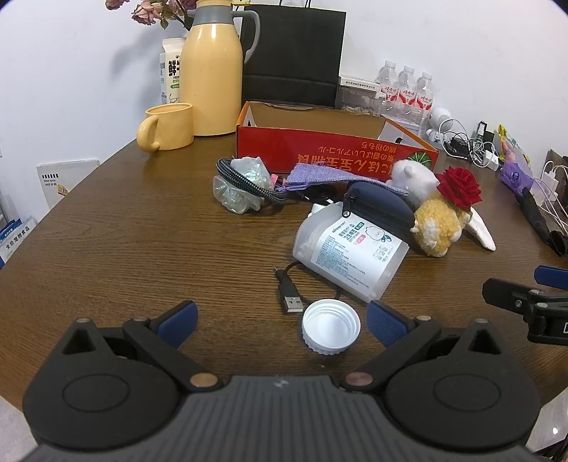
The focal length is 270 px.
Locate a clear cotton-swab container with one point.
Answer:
[348,252]

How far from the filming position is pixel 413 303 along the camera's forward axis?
208 mm

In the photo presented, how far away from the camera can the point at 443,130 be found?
0.67m

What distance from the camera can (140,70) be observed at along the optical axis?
0.62 m

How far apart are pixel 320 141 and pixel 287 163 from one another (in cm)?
5.9

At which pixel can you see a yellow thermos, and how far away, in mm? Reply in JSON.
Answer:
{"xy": [211, 75], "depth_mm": 436}

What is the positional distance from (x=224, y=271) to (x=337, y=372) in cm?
12.4

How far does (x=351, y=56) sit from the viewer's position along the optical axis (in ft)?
2.00

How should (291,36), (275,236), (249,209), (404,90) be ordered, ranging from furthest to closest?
(404,90) > (291,36) > (249,209) > (275,236)

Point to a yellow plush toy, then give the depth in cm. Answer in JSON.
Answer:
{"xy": [438, 226], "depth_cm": 23.4}

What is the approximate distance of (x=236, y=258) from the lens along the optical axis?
23.7 cm

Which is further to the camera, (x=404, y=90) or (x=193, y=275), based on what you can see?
(x=404, y=90)

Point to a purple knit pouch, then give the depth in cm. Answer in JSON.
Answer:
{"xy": [320, 178], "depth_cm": 30.1}

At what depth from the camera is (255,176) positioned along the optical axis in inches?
10.50

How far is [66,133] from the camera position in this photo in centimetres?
71.1

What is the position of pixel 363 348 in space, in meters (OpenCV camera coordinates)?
(0.058, 0.080, 0.172)

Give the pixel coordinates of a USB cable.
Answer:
[291, 295]

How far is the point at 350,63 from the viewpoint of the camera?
2.041ft

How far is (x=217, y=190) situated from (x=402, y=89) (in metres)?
0.66

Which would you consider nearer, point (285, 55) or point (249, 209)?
point (249, 209)

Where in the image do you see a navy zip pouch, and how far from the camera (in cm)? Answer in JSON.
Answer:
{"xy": [380, 208], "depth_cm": 22.0}

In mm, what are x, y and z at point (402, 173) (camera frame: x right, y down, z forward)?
(146, -78, 293)

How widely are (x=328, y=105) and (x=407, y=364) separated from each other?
65.4 cm
